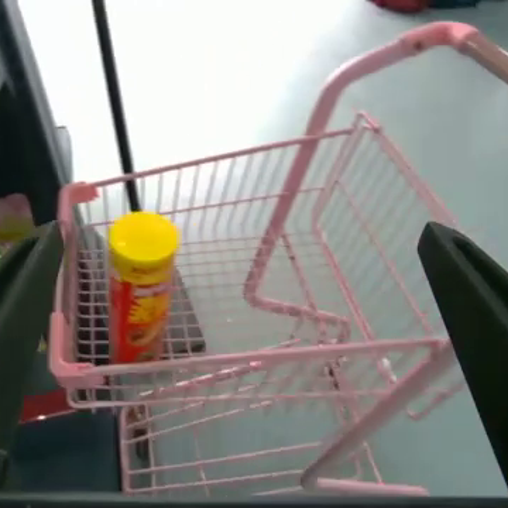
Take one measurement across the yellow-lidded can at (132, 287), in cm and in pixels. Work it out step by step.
True span ≈ 6.0 cm
Edges: (110, 287), (170, 287)
Span in pixels = 170 - 110 = 60 px
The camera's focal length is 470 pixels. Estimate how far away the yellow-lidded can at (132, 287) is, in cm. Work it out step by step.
Distance from the camera = focal length · true span / span in pixels = 470 · 6.0 / 60 = 47.0 cm
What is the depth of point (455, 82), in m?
2.385
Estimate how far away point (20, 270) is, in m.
0.104
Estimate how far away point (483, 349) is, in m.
0.095
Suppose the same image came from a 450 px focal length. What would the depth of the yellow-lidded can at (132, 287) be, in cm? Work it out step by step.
Distance from the camera = focal length · true span / span in pixels = 450 · 6.0 / 60 = 45.0 cm
